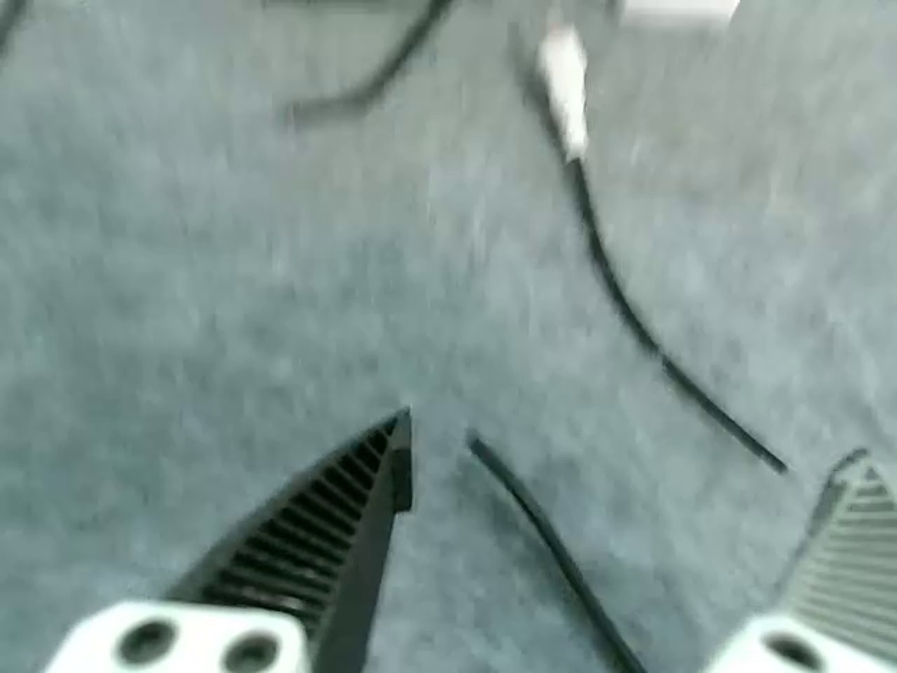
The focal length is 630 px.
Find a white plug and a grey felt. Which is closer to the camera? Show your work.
White plug: pixel (562, 55), depth: about 21.7 cm
Grey felt: pixel (231, 288), depth: about 19.6 cm
Comparison: 19.6 < 21.7
Answer: grey felt
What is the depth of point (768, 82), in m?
0.23
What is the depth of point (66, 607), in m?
0.17
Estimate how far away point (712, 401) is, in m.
0.19
